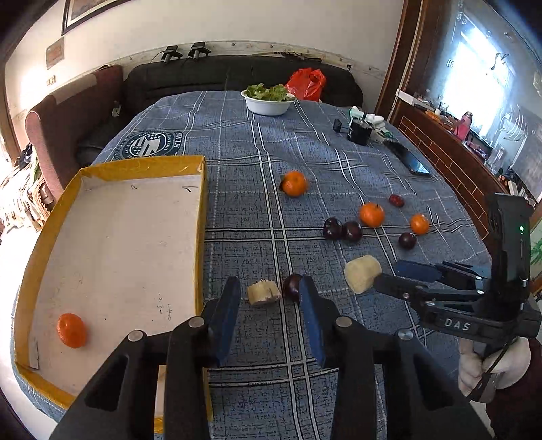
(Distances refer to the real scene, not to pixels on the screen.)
* **Euclidean distance the spot at 182,341 to the spot at 401,229:** 338mm
* **the dark plum located at 292,286 depth estimate:** 191mm
* **the spot at 173,263 z distance from camera:** 205mm
* **the phone located at 412,161 camera distance:** 440mm
* **pixel of the blue checked cloth:** 237,142
* **small pale fruit chunk pixel:** 263,293
